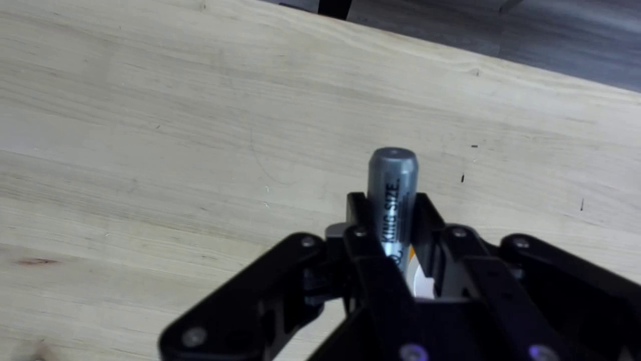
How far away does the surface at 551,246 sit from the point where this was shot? 12.1 cm.
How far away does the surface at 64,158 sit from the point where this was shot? 34.6 cm.
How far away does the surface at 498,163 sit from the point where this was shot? 38.3 cm.
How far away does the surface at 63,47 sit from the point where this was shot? 34.6 cm.
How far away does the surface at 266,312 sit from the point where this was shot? 9.4 cm.
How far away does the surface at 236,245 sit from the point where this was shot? 36.0 cm.
